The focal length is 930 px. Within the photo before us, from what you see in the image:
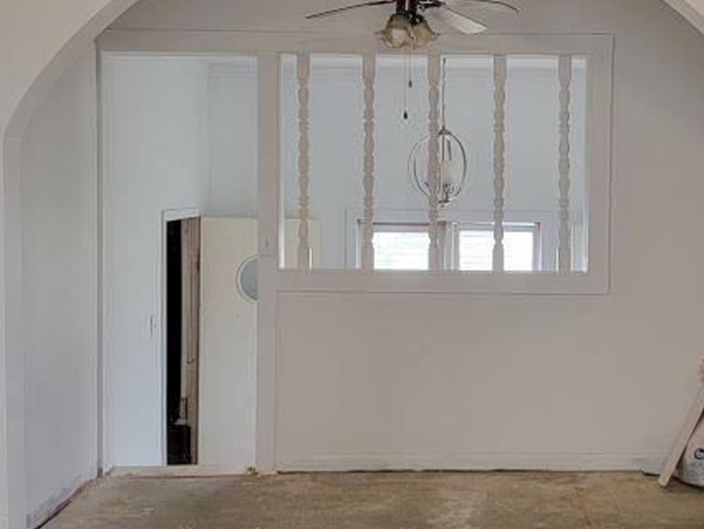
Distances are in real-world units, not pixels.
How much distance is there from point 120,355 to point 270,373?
96 centimetres

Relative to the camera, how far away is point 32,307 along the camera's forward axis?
387 cm

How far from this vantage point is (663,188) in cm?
439

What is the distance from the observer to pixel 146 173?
5494 millimetres

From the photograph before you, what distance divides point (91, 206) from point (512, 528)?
2397mm

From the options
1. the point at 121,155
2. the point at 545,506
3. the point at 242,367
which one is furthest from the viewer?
the point at 242,367

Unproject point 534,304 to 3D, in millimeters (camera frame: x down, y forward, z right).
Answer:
(192, 4460, 879)

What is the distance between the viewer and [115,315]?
4814mm

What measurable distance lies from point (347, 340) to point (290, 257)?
2.47 m

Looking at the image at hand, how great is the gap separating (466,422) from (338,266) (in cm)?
262

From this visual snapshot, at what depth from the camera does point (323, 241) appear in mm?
6929

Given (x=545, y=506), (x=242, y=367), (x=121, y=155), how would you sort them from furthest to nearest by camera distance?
(x=242, y=367)
(x=121, y=155)
(x=545, y=506)

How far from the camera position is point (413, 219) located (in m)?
7.03

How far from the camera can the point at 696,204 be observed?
14.4 feet

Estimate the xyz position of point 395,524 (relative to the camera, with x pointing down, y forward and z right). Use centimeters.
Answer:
(106, 382, 18)

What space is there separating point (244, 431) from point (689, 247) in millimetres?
3442

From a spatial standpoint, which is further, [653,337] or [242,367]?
[242,367]

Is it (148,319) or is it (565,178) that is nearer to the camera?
(565,178)

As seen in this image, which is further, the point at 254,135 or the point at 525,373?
the point at 254,135

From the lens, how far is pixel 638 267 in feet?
14.5

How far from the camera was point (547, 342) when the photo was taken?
4.47 m

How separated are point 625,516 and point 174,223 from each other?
3.62 m

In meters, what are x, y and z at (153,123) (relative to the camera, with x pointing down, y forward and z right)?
(-0.83, 5.60, -1.17)
